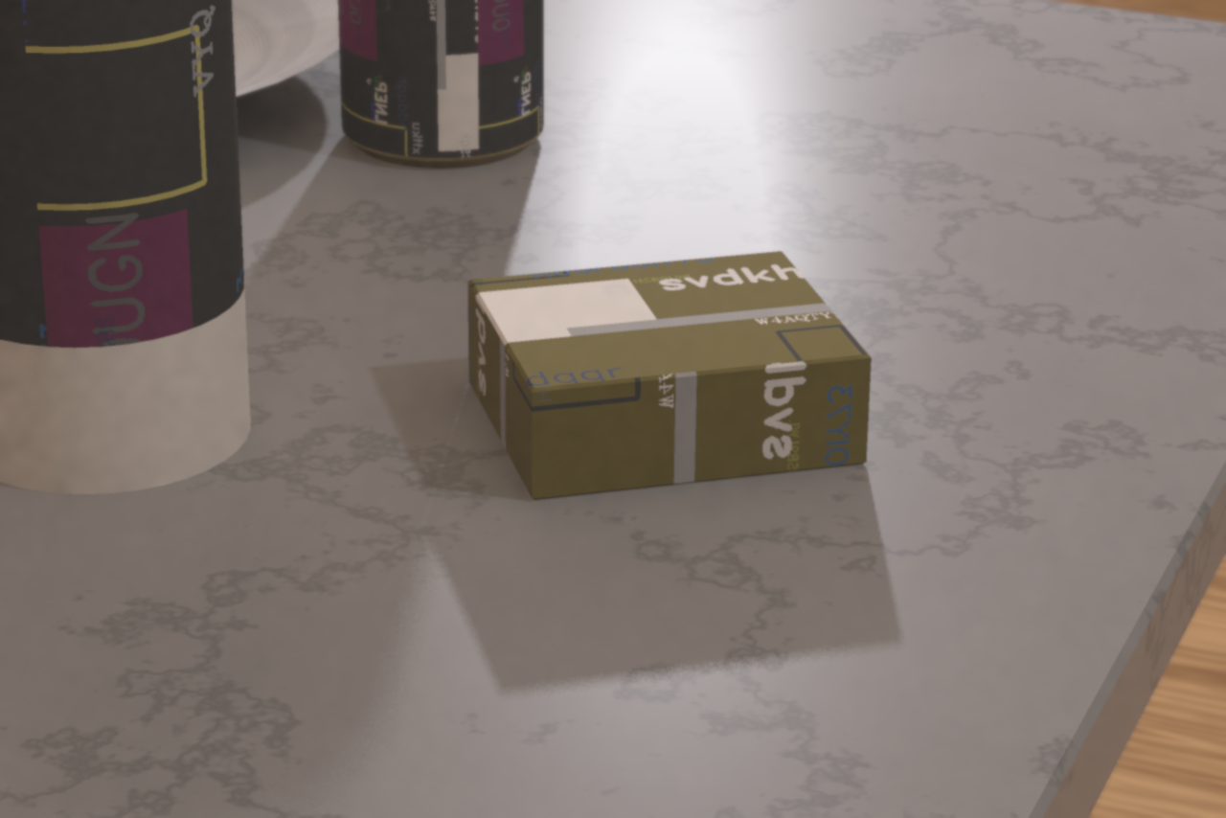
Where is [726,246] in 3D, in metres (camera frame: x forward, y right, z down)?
(0.926, 0.034, -0.049)

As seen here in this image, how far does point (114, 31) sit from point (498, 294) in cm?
13.6

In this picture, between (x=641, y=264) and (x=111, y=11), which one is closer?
(x=111, y=11)

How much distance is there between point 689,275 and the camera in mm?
824

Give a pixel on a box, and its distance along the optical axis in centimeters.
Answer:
(666, 374), 76.5 centimeters

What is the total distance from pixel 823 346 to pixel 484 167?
0.766 feet

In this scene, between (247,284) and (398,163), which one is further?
(398,163)

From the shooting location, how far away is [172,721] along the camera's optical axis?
670 mm

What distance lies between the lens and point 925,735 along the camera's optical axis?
26.30 inches

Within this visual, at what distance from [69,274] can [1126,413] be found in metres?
0.280

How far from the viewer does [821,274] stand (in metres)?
0.906

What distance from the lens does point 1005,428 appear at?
81.0cm

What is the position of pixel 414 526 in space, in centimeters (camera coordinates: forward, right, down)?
(75.6, -4.9, 2.9)

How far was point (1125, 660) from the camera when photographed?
2.303 ft

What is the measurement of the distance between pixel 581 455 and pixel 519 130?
24.3cm

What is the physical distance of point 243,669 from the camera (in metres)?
0.692

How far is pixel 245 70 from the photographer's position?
1045 mm

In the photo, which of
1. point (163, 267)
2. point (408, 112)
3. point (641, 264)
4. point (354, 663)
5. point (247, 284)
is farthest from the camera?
point (408, 112)
